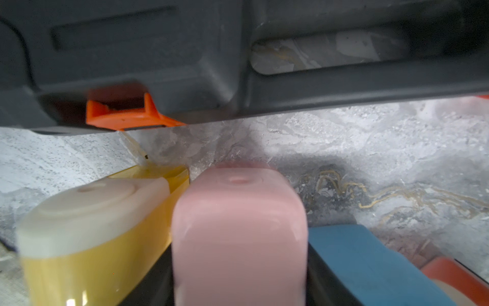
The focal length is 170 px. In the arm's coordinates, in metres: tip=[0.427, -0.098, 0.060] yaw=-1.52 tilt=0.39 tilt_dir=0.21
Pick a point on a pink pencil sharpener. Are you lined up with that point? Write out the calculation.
Pink pencil sharpener: at (239, 225)
Going straight down, the gripper lands at: (241, 241)
Gap right in the image ≈ 0.001 m
Gap up in the image ≈ 0.025 m
Image right, in the arm's axes = (cos(yaw), sin(yaw)) = (cos(-1.52), sin(-1.52)) = (0.051, -0.999)
Image up, in the arm's axes = (-sin(yaw), cos(yaw)) = (0.999, 0.051)
Move = gap right * image right + gap up * image up = 0.001 * (0.051, -0.999) + 0.025 * (0.999, 0.051) = (0.025, 0.000) m
New position = tip + move = (0.427, -0.098) + (0.025, 0.000) = (0.452, -0.098) m
Distance to move = sqrt(0.025^2 + 0.000^2) = 0.025 m
Lined up (within 0.02 m)? 0.025 >= 0.02, so no
